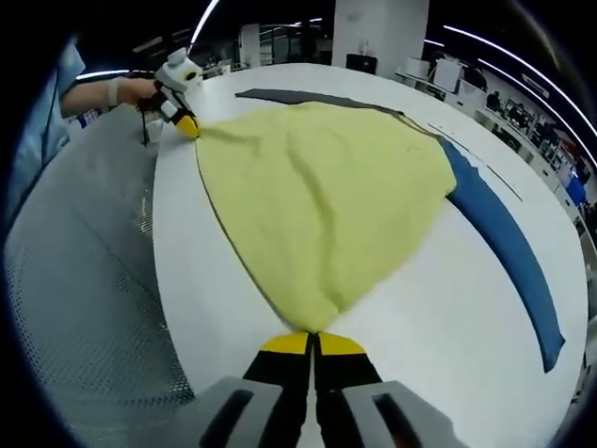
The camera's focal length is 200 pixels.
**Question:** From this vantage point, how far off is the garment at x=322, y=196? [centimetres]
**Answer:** The garment at x=322, y=196 sits about 18.1 cm away.

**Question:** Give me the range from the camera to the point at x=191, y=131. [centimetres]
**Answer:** It's about 29.1 cm away.

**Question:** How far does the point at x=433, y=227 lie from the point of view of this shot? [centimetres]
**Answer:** Around 16.1 cm.

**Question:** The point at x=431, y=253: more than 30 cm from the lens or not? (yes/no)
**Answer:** no

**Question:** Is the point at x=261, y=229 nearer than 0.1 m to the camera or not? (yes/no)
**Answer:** no

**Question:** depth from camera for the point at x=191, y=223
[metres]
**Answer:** 0.171 m or so.

